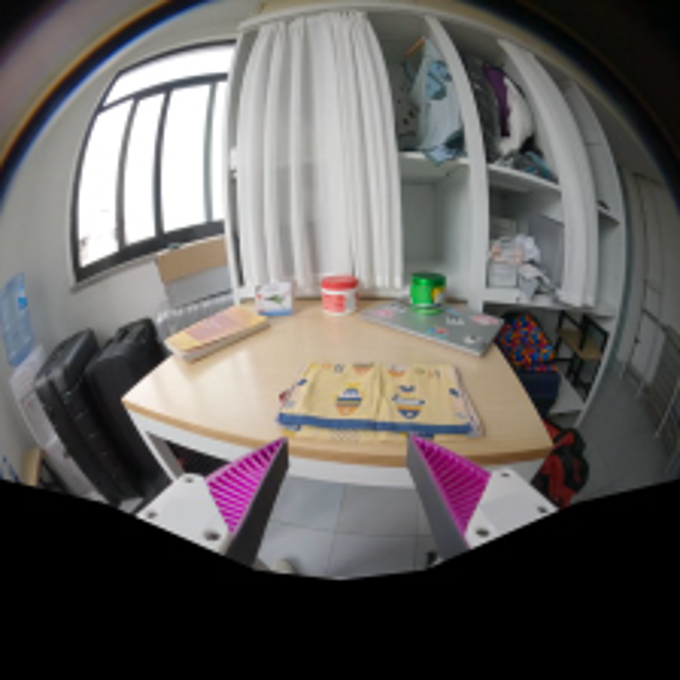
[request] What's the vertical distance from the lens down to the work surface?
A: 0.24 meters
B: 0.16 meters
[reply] A
